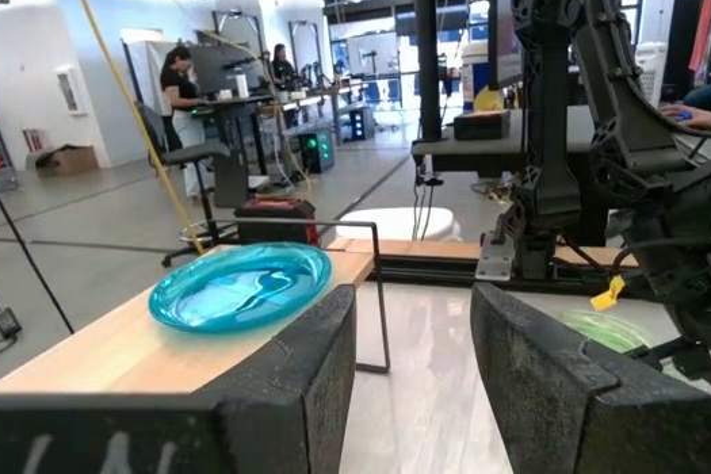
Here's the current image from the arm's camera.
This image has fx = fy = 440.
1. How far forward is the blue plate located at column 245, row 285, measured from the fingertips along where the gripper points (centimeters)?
25.5 cm
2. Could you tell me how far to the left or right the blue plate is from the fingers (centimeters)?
12.6 cm to the left
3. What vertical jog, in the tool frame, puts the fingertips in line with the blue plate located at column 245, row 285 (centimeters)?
12.1 cm down
